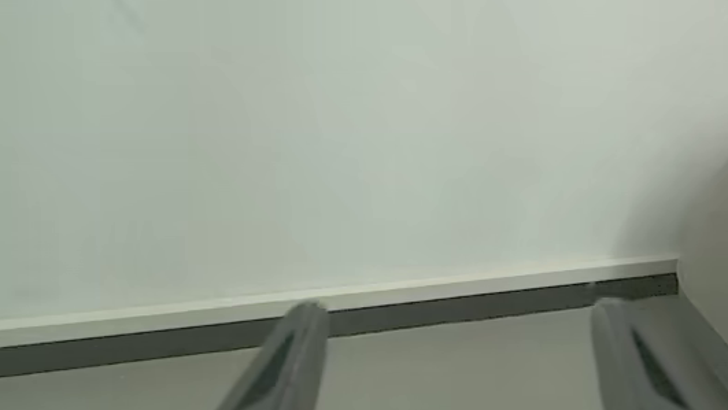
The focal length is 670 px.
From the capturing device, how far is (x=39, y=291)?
0.678 metres

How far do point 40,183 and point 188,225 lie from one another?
0.130 m

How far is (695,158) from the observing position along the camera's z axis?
2.563 feet

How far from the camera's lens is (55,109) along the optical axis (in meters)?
0.594

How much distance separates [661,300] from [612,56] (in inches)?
13.60

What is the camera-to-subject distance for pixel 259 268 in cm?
72.5

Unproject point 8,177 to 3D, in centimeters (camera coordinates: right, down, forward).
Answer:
(-29.9, -2.2, 61.5)

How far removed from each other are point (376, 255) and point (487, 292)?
0.155m

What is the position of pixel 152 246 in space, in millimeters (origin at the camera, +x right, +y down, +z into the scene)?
(-201, 41, 681)

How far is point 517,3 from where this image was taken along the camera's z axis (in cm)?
63.4

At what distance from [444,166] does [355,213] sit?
106 mm

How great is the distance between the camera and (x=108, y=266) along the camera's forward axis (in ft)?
2.237

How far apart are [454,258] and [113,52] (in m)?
0.408

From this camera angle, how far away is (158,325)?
2.377ft

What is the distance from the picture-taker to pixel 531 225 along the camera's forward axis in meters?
0.779

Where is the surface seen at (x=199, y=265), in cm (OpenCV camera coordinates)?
(-16.3, 6.2, 70.6)

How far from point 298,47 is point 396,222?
8.64 inches

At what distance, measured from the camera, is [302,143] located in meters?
0.660
